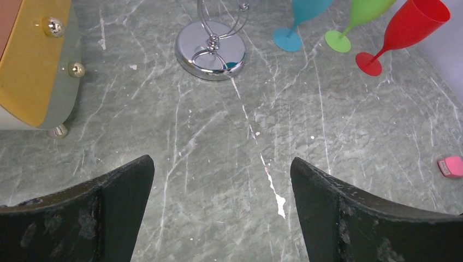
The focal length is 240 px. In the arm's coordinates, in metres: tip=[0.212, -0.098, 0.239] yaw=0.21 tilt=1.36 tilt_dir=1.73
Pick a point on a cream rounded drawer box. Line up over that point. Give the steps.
Cream rounded drawer box: pixel (42, 69)
Spot straight below the gripper: (189, 212)
Gap right in the image ≈ -0.188 m
Gap up in the image ≈ 0.130 m
Image right, in the arm's axes = (cos(yaw), sin(yaw)) = (cos(0.21), sin(0.21)) = (0.978, 0.208)
Image up, in the arm's axes = (-sin(yaw), cos(yaw)) = (-0.208, 0.978)
Move = gap right · image right + gap up · image up = -0.188 · (0.978, 0.208) + 0.130 · (-0.208, 0.978) = (-0.211, 0.088) m
New position = tip + move = (0.212, -0.098) + (-0.211, 0.088) = (0.001, -0.010) m
Length of the move = √((-0.211)² + 0.088²) = 0.229 m
Already lined up (within 0.02 m)? 0.229 ≥ 0.02, so no
